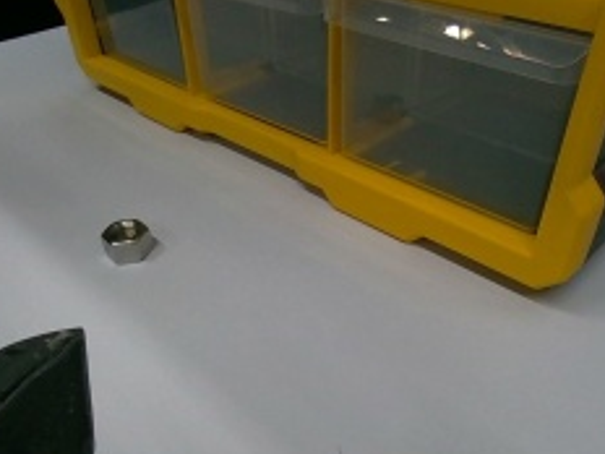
If the silver nut seen at (129, 236) were knocked straight sideways toward the farther of the photo's left and right edges, which edge would it head for, left or right? Answer: right
Facing the same way as the lens, would the silver nut seen at (129, 236) be off to your right or left? Answer: left
